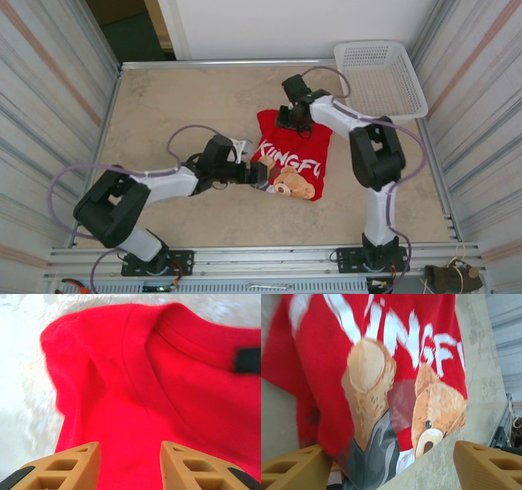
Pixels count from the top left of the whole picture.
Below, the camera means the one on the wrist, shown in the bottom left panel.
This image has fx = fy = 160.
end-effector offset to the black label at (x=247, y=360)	right: 0.080 metres, up: 0.042 metres, forward: 0.040 metres
